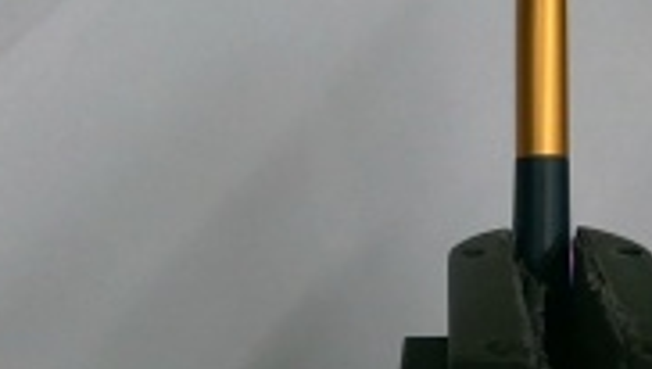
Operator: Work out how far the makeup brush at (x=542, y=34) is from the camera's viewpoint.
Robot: Roughly 3 in
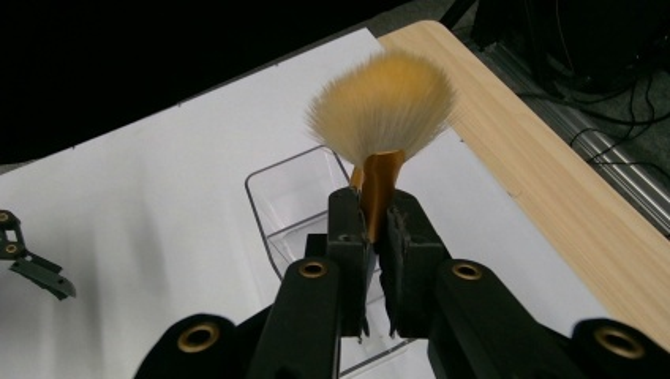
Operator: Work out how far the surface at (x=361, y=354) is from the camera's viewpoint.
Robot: Roughly 10 in
